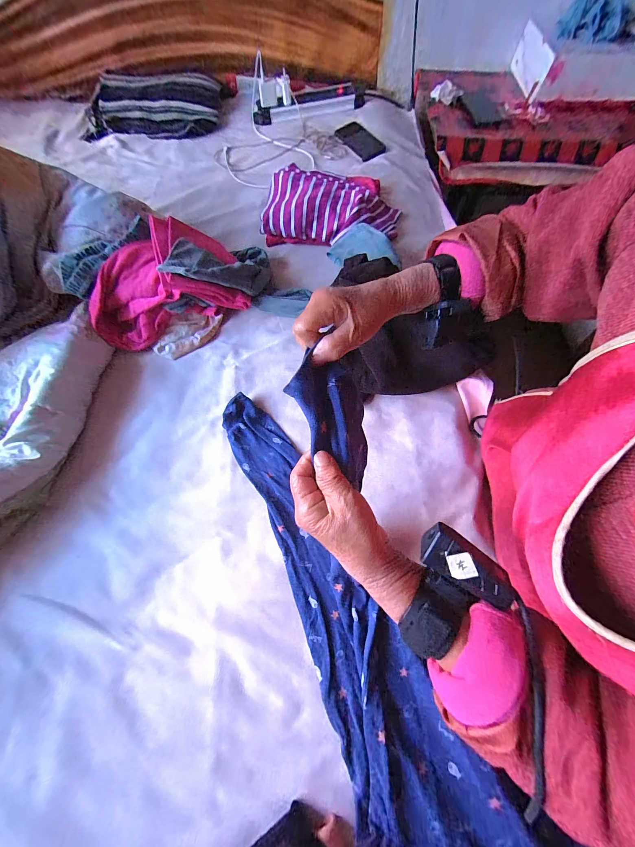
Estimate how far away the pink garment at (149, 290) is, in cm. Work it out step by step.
Opposite edges: (89, 320), (236, 259)
True span: about 31.1 cm
Span in pixels = sqrt((236 - 89)^2 + (320 - 259)^2) = 159 px
Focal length: about 290 px
Depth = focal length * true span / span in pixels = 290 * 31.1 / 159 = 56.7 cm
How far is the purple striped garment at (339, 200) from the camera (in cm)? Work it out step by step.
Opposite edges: (261, 216), (401, 213)
True span: about 32.8 cm
Span in pixels = sqrt((401 - 261)^2 + (216 - 213)^2) = 140 px
Depth = focal length * true span / span in pixels = 290 * 32.8 / 140 = 67.9 cm
